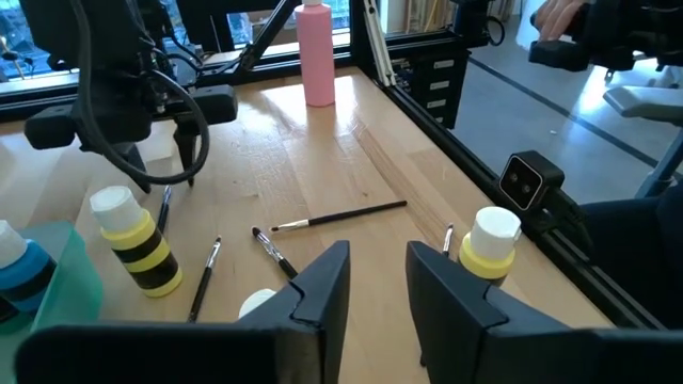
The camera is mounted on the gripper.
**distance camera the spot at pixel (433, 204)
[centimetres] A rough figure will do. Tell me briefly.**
The z-distance from the camera to the spot at pixel (433, 204) is 37 cm.

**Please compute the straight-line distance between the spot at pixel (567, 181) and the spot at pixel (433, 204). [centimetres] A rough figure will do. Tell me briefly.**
From the spot at pixel (567, 181) to the spot at pixel (433, 204) it is 165 cm.

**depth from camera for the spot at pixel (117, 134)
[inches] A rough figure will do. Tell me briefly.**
The range from the camera to the spot at pixel (117, 134) is 11 in.

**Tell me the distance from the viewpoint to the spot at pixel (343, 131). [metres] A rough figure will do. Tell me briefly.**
The range from the camera to the spot at pixel (343, 131) is 0.48 m.

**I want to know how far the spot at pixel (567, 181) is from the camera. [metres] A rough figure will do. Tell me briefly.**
The spot at pixel (567, 181) sits 1.68 m from the camera.

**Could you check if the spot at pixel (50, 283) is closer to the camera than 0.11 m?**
no

